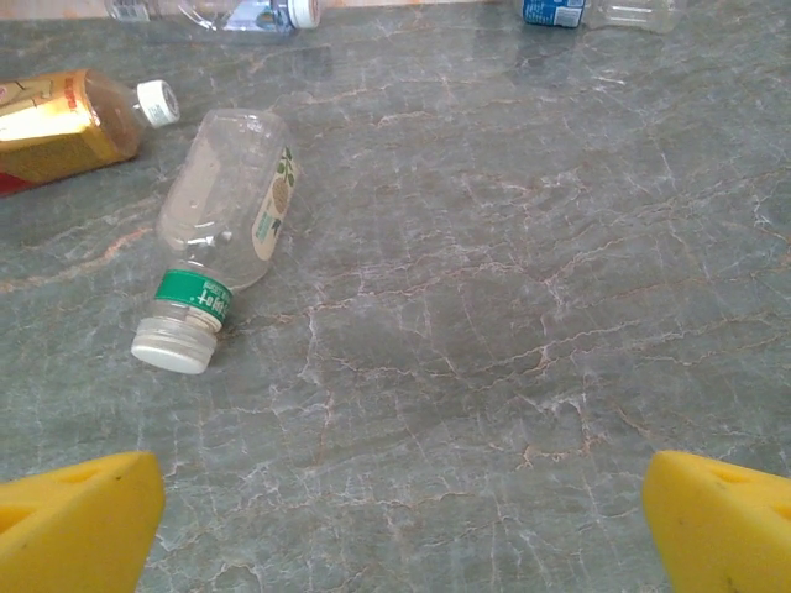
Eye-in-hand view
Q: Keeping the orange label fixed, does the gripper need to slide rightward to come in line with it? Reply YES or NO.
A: NO
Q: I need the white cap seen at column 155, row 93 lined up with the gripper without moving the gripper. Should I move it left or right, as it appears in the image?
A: Right
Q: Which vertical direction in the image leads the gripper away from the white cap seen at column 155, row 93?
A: Down
